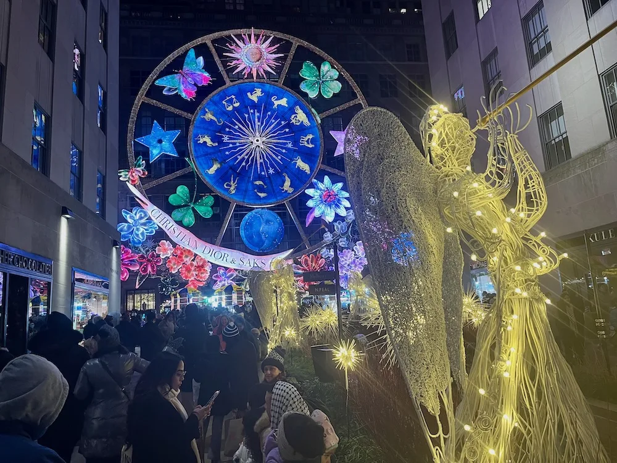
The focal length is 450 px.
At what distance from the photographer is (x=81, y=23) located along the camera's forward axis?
11.7m

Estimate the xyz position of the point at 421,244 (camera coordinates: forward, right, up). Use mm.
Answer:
(2883, 723, -85)

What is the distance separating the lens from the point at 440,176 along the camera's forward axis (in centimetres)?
312

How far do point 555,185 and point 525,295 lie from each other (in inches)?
357

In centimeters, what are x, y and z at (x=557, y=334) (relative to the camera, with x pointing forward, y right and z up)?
(692, 382, -158)

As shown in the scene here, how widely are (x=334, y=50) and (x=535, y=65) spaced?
844 inches

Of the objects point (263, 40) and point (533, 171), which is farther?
point (263, 40)

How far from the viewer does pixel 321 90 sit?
13742 mm

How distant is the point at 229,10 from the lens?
29000 mm

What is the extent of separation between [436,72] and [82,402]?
16592 millimetres

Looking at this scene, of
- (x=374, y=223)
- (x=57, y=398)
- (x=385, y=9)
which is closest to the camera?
(x=57, y=398)

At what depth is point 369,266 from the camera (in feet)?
9.87

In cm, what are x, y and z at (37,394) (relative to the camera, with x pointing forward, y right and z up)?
(195, -117, -70)

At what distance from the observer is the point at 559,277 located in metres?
10.8

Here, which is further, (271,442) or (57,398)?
(271,442)

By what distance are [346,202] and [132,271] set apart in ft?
55.6

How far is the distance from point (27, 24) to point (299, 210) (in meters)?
22.6

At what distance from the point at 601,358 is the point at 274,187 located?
848cm

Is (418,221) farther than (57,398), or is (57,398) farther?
(418,221)

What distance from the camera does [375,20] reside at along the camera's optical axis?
103 feet

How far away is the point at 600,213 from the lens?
30.3 ft

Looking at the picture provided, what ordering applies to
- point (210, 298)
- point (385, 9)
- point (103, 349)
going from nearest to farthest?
point (103, 349) < point (210, 298) < point (385, 9)

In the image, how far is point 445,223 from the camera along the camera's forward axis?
122 inches
